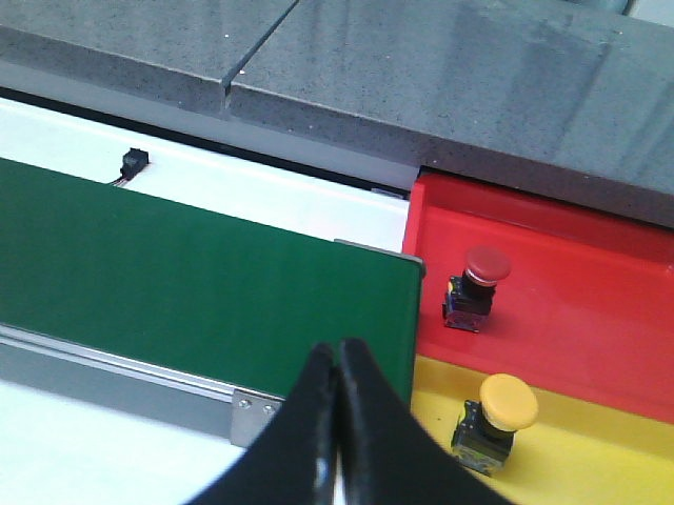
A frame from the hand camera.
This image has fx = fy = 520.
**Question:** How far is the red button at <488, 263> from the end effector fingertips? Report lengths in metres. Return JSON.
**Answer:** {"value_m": 0.334}

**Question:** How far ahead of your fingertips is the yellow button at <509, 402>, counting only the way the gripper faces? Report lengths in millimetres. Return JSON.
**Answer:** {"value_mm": 180}

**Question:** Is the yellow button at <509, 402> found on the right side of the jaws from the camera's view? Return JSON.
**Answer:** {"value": true}

